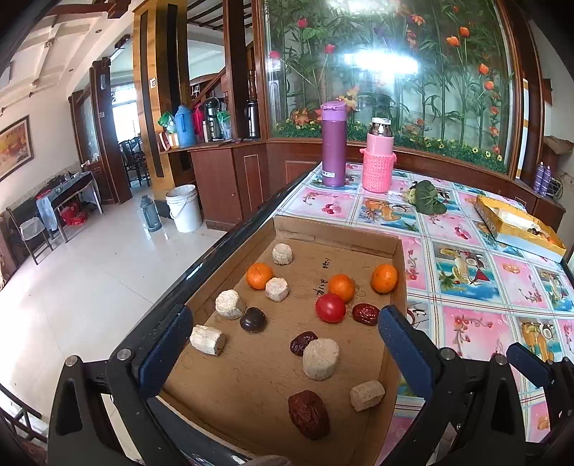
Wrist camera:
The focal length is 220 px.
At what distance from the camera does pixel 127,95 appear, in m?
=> I'd say 2.912 m.
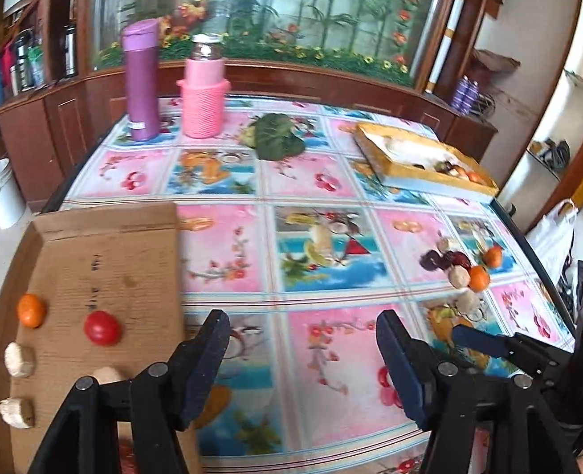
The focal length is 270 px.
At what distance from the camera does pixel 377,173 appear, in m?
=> I'd say 0.441 m.
